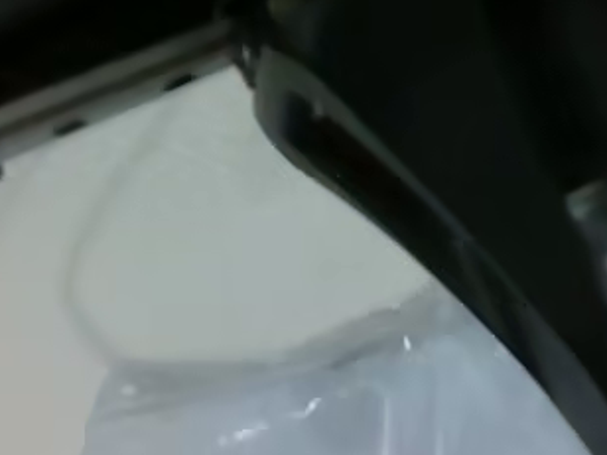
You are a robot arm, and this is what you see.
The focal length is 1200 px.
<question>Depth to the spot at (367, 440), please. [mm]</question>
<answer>Approx. 255 millimetres</answer>
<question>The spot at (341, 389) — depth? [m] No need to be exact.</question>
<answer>Approx. 0.26 metres</answer>
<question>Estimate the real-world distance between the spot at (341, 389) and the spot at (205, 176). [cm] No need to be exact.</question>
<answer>Approx. 7 centimetres</answer>
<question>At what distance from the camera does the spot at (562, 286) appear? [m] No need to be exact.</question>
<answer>Approx. 0.14 metres</answer>
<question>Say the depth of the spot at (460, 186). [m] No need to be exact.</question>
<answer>Approx. 0.13 metres</answer>
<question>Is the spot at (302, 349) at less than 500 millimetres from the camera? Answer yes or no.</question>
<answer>Yes</answer>
